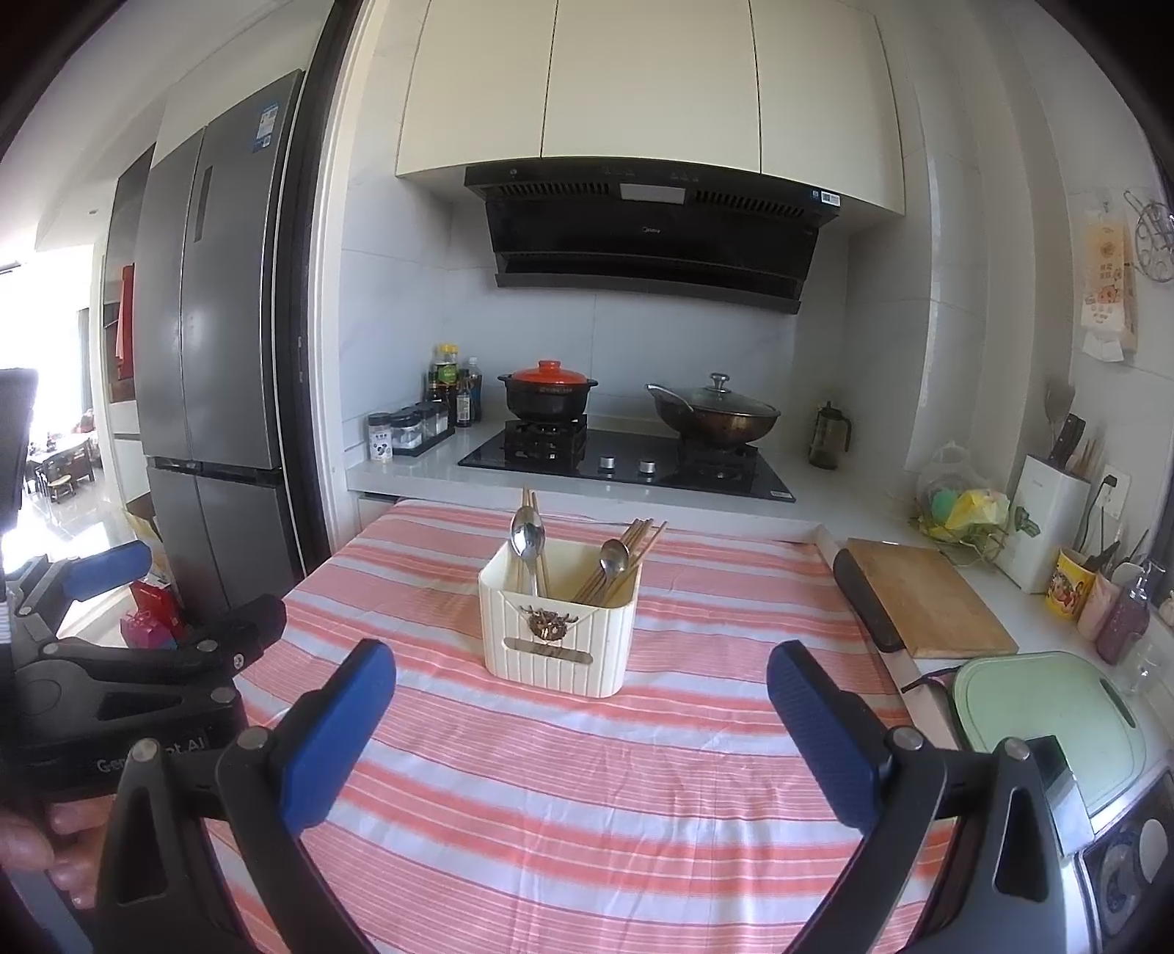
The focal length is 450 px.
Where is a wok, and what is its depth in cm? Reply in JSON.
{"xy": [715, 415], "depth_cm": 93.3}
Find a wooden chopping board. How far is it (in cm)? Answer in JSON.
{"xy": [939, 617], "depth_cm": 46.2}
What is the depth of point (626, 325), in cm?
126.6
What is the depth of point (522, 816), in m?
0.320
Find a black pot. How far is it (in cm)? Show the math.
Location: (536, 402)
Edges: (506, 398), (586, 402)
Span in the image = √((586 − 506)² + (402 − 398)²) = 80 px
Real span ≈ 19.7 cm
Depth = focal length × real span ÷ span in the image = 450 × 19.7 ÷ 80 = 110.8 cm
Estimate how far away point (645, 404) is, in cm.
134.7
